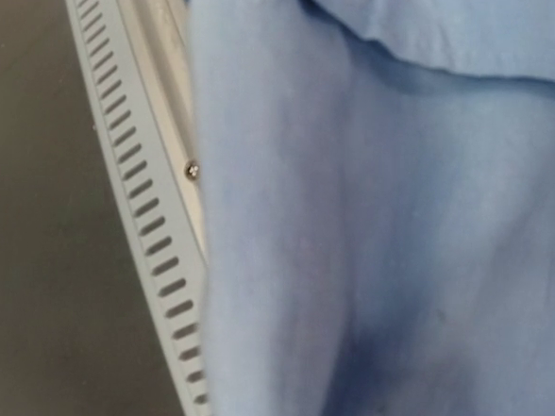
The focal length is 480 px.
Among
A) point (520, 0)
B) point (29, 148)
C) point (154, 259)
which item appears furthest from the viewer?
point (29, 148)

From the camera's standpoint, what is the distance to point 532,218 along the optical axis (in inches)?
6.98

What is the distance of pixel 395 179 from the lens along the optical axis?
7.86 inches

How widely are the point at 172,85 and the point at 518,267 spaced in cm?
18.5

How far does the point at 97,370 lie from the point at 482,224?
0.20 m

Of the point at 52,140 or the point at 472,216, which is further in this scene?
the point at 52,140

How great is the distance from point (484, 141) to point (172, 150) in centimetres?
14.6

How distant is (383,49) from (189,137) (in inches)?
3.98

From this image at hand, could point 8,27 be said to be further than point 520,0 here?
Yes

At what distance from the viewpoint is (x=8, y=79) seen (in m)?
0.31

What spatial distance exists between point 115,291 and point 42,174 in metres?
0.10

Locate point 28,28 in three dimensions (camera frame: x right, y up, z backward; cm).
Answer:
(-17.8, 12.9, -30.9)

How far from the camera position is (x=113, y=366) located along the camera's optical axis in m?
0.24

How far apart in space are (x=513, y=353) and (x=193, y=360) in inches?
5.51

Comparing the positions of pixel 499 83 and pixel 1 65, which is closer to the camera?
pixel 499 83

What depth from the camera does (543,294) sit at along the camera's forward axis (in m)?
0.17

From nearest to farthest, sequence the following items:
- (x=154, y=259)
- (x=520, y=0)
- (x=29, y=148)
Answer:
(x=520, y=0)
(x=154, y=259)
(x=29, y=148)

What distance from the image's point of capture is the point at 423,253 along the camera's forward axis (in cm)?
19.1

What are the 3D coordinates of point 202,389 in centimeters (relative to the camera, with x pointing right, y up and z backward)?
(-3.5, -8.4, -21.4)

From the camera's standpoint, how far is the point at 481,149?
0.19 metres

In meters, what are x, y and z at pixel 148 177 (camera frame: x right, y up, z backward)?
(-0.066, 0.015, -0.242)

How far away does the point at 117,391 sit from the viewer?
0.24 m

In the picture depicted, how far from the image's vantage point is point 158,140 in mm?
242
